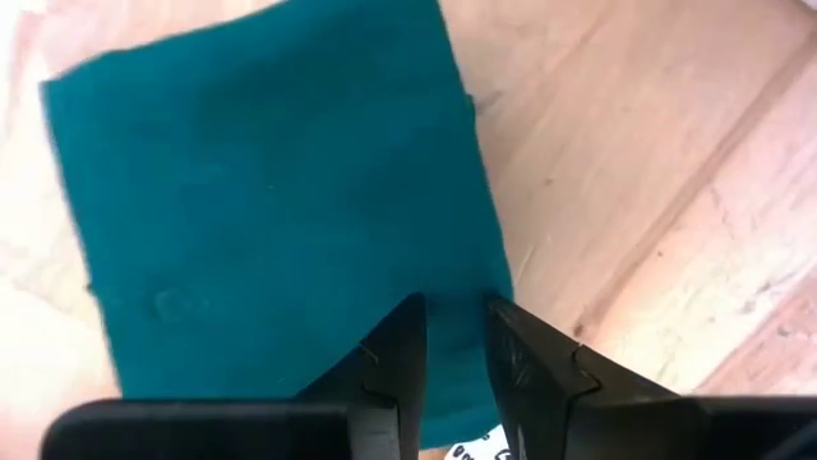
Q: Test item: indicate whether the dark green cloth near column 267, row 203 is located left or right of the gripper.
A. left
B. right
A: A
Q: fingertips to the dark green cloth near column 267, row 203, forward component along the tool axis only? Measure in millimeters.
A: 25 mm
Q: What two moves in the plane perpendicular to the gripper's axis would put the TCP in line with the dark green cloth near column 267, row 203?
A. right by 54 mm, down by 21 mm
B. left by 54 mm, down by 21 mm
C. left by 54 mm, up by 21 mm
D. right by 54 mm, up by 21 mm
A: C
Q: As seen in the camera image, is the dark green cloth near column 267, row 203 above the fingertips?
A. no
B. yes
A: B
